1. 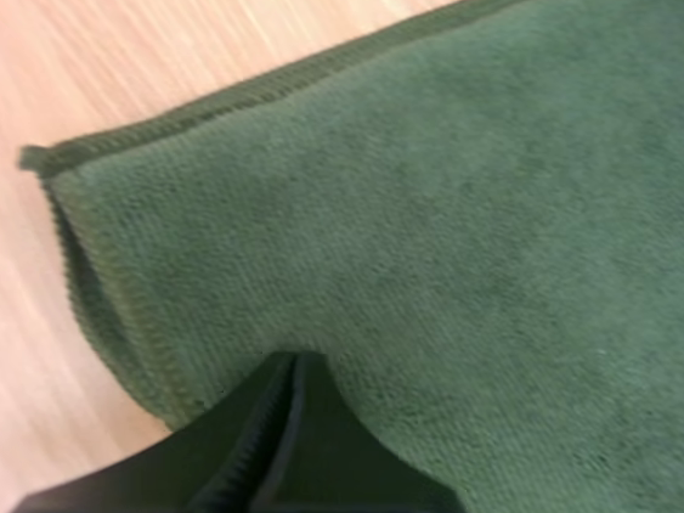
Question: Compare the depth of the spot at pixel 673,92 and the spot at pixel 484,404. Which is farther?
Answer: The spot at pixel 673,92

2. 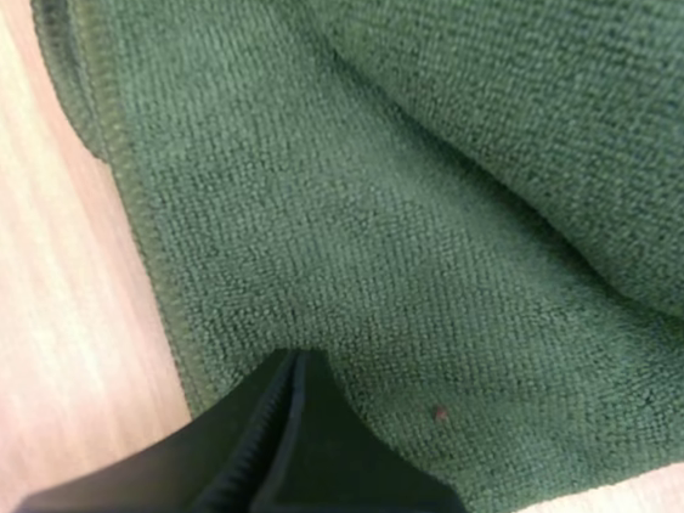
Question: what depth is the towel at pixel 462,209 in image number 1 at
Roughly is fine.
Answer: 144mm

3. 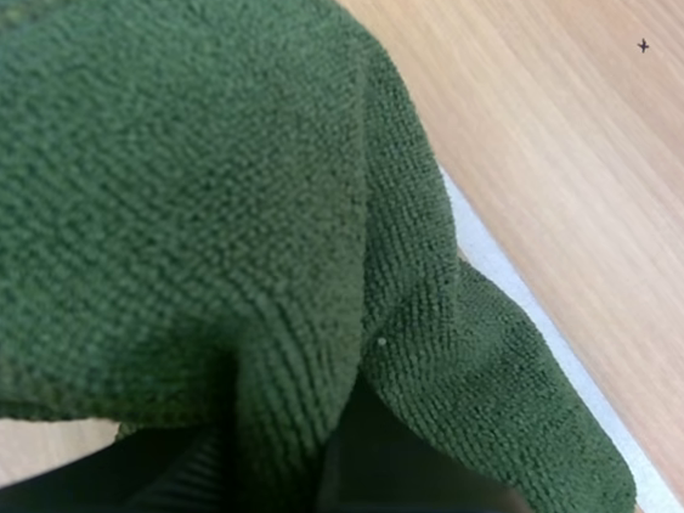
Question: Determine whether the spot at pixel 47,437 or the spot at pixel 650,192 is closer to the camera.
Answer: The spot at pixel 47,437

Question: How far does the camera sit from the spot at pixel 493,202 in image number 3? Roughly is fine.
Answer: 168mm

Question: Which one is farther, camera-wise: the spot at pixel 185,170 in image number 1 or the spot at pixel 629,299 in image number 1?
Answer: The spot at pixel 629,299 in image number 1

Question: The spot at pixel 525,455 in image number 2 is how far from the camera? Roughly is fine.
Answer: 125mm

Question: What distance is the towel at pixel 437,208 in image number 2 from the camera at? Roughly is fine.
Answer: 125mm

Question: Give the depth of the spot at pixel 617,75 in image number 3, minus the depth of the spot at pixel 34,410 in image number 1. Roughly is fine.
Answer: 51mm

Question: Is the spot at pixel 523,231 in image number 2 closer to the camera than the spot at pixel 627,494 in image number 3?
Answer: Yep

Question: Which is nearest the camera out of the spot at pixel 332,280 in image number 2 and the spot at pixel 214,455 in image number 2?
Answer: The spot at pixel 214,455 in image number 2

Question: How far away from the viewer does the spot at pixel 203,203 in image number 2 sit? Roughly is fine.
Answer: 120mm

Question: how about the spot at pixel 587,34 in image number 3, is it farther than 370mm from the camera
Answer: Nope

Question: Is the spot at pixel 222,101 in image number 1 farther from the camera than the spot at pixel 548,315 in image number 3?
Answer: Nope

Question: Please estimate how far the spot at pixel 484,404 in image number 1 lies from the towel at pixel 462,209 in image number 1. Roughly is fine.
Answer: 58mm

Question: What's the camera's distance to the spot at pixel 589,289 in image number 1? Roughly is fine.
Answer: 148mm

